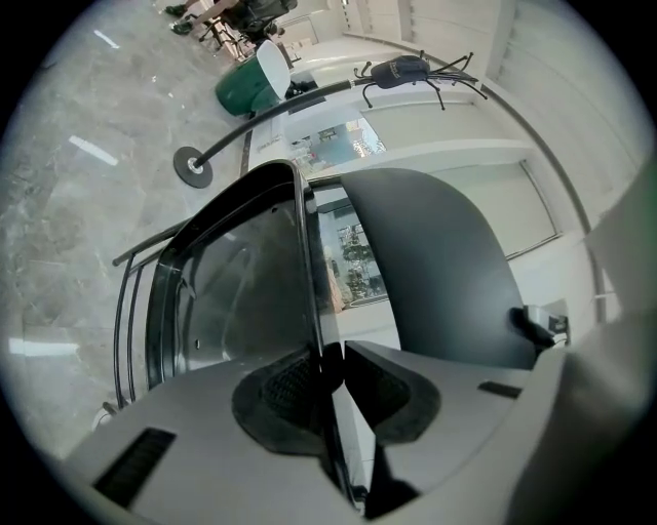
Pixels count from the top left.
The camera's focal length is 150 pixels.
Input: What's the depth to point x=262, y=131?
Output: Close to 120.2cm.
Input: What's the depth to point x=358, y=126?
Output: Close to 124.9cm.
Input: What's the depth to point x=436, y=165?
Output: Close to 84.9cm.
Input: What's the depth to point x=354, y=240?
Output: Close to 112.8cm.
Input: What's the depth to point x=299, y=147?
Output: Close to 130.3cm.
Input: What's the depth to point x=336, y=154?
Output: Close to 132.8cm.
